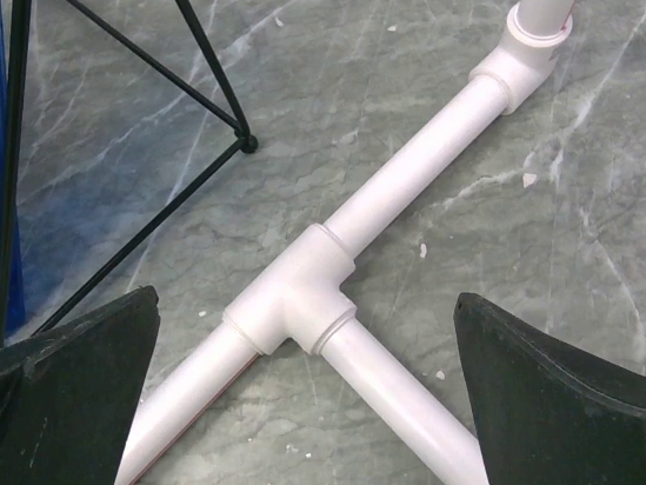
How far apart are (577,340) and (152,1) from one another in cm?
35.6

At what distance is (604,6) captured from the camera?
324mm

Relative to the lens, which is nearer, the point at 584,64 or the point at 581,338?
the point at 581,338

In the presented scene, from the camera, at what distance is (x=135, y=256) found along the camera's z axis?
1.005 ft

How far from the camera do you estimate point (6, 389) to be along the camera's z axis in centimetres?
7.9

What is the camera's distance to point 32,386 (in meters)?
0.085

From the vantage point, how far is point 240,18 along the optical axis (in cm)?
35.2

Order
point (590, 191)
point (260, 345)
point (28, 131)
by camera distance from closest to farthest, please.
point (260, 345) → point (590, 191) → point (28, 131)

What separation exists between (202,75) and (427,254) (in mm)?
191

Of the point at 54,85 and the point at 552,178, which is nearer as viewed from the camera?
the point at 552,178

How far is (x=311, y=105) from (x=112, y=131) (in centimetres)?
13.3

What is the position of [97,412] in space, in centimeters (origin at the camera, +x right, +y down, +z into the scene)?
(-4.9, 3.7, 11.0)

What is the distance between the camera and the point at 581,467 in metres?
0.077

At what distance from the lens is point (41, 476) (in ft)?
0.292

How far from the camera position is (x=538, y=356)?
0.095m

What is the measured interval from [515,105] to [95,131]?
10.44 inches

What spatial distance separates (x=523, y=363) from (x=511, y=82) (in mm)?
224

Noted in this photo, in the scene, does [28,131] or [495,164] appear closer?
[495,164]

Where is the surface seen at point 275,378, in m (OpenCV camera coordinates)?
(-0.025, 0.073, 0.274)

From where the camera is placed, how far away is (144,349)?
138 mm

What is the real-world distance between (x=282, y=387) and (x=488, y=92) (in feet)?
0.646

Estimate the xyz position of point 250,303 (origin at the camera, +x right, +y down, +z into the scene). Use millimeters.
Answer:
(-36, 30, 255)

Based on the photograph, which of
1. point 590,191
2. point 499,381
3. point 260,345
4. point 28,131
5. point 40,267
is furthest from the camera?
point 28,131
